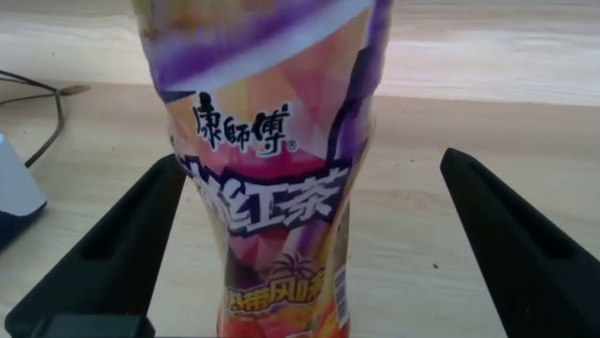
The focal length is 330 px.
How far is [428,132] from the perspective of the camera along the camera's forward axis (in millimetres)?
397

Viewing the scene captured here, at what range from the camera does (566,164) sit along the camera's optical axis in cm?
34.3

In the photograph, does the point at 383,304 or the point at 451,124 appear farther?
the point at 451,124

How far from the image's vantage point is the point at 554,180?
1.055ft

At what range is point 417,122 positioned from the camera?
41.5 centimetres

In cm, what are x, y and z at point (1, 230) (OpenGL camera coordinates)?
(-21.6, -4.5, -23.0)

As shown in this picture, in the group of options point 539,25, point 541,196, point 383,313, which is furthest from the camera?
point 539,25

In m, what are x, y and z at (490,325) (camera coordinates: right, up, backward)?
(0.119, -0.097, -0.204)

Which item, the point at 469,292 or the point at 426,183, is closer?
the point at 469,292

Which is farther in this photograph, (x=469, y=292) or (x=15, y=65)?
(x=15, y=65)

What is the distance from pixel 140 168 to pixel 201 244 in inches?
5.55

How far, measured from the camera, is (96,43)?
454 mm

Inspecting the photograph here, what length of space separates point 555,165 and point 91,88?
0.623 metres

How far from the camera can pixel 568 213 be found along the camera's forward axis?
11.19 inches

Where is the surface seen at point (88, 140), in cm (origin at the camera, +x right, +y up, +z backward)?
(-26.1, 3.5, -39.8)

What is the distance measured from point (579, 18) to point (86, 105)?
652mm

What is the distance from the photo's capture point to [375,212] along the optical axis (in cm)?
28.7

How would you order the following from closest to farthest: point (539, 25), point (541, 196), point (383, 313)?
point (383, 313), point (541, 196), point (539, 25)

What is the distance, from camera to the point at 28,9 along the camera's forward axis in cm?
44.2

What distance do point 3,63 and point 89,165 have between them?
0.313 meters

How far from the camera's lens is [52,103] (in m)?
0.481

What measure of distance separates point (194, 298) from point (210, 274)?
0.067 ft

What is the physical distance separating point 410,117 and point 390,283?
0.258 meters
